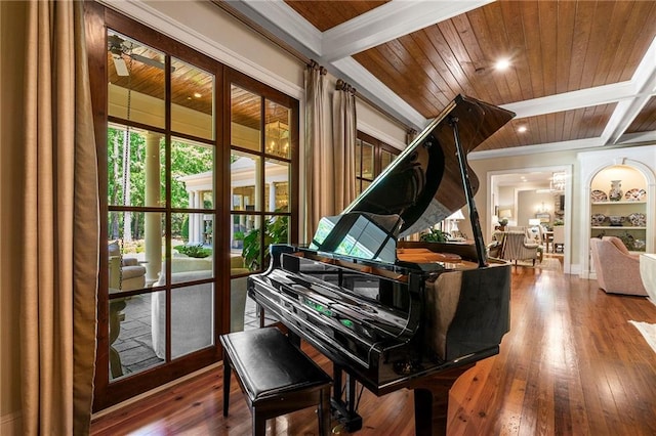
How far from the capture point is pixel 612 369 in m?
2.48

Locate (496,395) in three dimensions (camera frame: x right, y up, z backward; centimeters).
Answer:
(114, -121, -213)

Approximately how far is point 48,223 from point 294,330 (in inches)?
50.6

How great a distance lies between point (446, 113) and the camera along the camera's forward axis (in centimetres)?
158

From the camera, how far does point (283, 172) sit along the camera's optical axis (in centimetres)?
310

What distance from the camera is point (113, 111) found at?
1.93m

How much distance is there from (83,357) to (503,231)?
888 centimetres

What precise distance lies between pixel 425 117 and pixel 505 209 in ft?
36.2

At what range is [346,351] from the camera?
1.25 m

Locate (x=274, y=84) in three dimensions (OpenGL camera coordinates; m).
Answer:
(-0.49, 1.22, -2.87)

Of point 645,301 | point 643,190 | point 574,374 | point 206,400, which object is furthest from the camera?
point 643,190

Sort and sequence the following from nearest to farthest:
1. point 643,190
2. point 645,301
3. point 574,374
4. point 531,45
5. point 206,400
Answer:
point 206,400 → point 574,374 → point 531,45 → point 645,301 → point 643,190

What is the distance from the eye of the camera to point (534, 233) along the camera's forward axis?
10062 millimetres

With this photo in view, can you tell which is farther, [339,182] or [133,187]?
[339,182]

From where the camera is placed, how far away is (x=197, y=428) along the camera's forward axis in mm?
1742

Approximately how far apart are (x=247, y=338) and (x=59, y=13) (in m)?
1.86

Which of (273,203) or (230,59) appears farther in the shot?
(273,203)

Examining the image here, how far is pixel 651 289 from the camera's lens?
314 cm

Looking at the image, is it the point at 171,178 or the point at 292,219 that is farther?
the point at 292,219

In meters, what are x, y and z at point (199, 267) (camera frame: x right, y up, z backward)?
(-0.99, -0.38, -2.42)

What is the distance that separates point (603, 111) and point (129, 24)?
5.98m

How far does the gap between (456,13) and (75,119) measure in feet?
8.54

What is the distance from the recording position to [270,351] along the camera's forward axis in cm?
160
